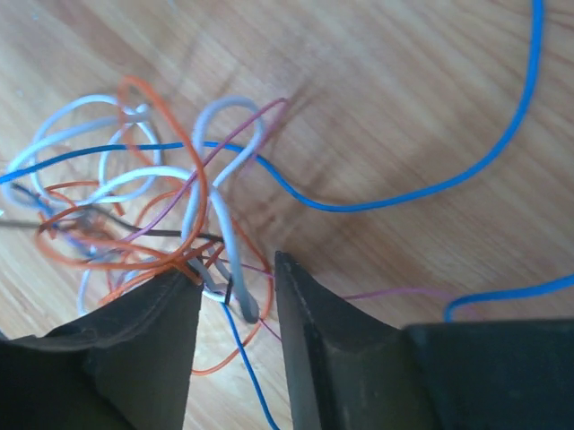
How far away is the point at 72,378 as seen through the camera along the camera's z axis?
0.155 ft

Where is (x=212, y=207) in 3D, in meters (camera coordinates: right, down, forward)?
(-0.031, -0.003, 0.155)

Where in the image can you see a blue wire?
(419, 192)

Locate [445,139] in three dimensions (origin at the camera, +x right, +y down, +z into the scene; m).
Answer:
(0.045, -0.022, 0.113)

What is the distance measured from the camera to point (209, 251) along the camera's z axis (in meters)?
0.16

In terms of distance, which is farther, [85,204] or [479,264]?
[85,204]

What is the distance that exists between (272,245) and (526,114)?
0.09 meters

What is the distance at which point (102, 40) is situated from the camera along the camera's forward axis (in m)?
0.15

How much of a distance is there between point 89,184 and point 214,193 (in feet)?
0.27

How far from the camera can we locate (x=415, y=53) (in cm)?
10.8

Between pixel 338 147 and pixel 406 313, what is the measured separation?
2.48 inches

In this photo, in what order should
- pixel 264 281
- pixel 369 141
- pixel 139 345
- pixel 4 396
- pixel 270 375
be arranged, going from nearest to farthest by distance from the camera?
1. pixel 4 396
2. pixel 139 345
3. pixel 369 141
4. pixel 264 281
5. pixel 270 375

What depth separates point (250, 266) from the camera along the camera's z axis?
15.9cm

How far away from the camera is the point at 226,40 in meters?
0.13

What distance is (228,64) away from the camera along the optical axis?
0.13 meters

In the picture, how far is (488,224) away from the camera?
0.384 ft

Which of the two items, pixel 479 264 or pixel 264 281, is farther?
pixel 264 281

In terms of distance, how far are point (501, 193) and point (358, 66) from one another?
0.178ft
